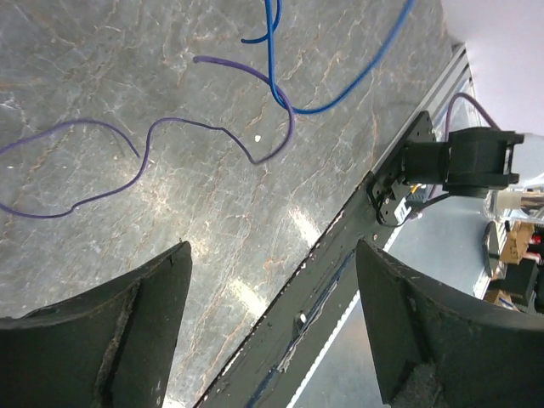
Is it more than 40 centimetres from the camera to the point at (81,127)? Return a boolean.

false

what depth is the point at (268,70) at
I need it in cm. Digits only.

33.4

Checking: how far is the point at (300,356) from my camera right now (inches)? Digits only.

15.9

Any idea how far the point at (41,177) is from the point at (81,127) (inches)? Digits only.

1.7

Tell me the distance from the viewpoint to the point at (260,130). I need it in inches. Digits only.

13.2

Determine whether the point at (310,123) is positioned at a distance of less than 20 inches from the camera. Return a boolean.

true

